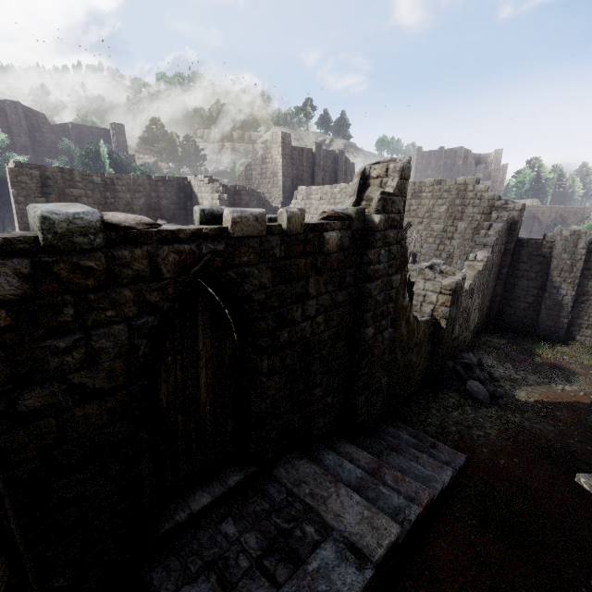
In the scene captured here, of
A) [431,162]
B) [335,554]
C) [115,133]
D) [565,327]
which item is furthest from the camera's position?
[431,162]

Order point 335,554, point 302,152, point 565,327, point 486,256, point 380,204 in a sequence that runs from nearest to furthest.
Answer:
1. point 335,554
2. point 380,204
3. point 486,256
4. point 565,327
5. point 302,152

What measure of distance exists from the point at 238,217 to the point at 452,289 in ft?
30.1

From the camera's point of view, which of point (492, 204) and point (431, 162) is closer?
point (492, 204)

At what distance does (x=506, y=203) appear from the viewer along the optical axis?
55.3ft

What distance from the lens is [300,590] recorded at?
399 cm

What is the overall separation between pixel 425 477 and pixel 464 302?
9376mm

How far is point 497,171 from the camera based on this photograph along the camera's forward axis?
232 ft

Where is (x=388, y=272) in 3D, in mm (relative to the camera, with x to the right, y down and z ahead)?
(2166, -555, 6965)

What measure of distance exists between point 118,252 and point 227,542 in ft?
15.1

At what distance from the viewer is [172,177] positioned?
22031 millimetres

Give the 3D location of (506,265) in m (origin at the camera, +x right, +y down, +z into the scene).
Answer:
(12.33, -1.82, 17.34)

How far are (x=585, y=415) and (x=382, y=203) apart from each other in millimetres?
10932

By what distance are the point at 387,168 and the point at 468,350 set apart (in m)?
12.4

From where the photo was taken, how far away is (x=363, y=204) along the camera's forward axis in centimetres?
720

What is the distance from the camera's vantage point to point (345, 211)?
5941 mm

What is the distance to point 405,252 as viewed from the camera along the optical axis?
802 cm

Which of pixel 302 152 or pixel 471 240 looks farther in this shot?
pixel 302 152

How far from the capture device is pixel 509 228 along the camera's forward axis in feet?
55.4

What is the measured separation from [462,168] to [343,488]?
8493 cm

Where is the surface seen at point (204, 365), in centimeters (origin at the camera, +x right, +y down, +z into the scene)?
(-142, 109, 461)

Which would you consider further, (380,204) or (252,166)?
(252,166)

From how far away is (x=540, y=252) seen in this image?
56.7ft
